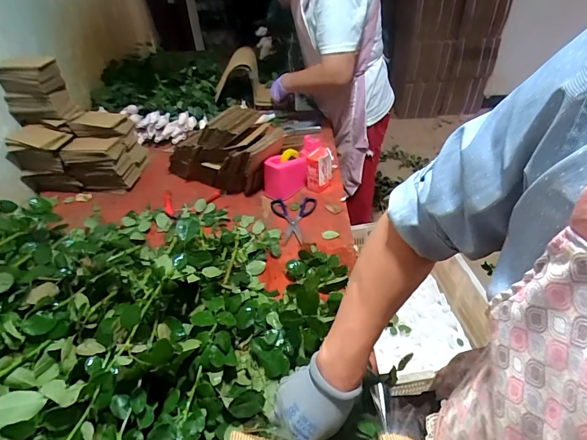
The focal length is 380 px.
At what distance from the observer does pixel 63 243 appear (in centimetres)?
81.1

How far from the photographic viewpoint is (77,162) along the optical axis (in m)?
1.062

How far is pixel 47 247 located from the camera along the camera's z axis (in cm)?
73.7

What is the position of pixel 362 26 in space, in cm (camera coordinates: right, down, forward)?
(21.4, -60.2, 117.0)

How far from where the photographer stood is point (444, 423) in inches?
15.59

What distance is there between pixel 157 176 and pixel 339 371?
94.1 centimetres

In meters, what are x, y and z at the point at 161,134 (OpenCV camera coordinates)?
(-0.463, -0.302, 1.329)

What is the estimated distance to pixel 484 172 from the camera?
311 mm

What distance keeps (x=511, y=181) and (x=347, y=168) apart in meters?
1.221

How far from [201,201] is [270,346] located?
510mm

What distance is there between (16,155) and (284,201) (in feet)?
2.499

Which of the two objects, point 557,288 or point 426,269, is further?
point 426,269

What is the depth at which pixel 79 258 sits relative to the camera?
2.374 feet

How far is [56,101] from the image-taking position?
41.36 inches

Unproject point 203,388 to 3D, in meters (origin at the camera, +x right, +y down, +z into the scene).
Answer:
(-0.135, 0.254, 0.569)

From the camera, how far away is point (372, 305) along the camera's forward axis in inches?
17.89

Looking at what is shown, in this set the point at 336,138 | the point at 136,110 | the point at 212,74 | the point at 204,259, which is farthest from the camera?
the point at 212,74

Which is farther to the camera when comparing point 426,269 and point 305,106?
point 305,106

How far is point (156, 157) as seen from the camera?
1.274 meters

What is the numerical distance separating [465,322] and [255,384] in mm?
1098

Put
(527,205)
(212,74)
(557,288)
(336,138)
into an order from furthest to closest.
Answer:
(212,74), (336,138), (527,205), (557,288)

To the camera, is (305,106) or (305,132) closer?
(305,132)

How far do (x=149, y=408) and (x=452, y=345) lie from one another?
1.192 meters
